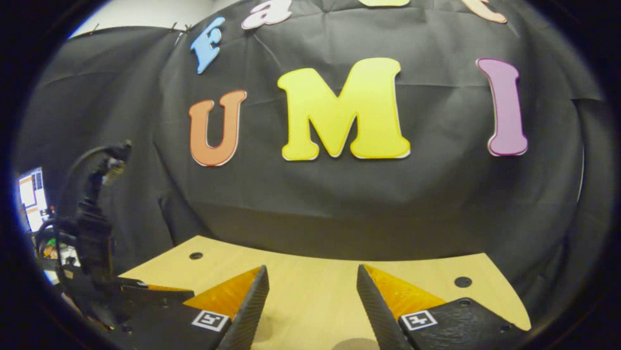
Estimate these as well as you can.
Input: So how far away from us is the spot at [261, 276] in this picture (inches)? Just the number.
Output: 4.6
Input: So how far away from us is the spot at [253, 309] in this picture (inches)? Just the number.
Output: 3.3
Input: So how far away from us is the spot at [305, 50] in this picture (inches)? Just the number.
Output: 23.5
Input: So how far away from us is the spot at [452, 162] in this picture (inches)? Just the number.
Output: 17.7
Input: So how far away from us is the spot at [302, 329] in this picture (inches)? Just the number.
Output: 11.5
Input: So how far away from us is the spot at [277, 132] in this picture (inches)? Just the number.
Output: 25.5
